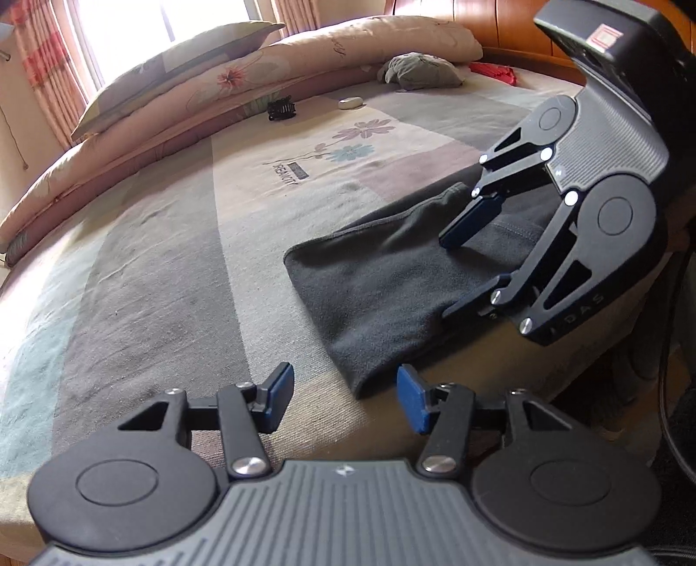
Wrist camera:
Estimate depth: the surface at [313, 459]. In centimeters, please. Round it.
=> About 17 centimeters.
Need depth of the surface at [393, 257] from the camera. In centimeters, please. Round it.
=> About 24 centimeters.
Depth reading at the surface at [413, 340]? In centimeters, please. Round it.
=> About 19 centimeters.
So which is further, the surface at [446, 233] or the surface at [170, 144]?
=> The surface at [170, 144].
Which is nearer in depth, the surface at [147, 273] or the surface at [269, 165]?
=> The surface at [147, 273].
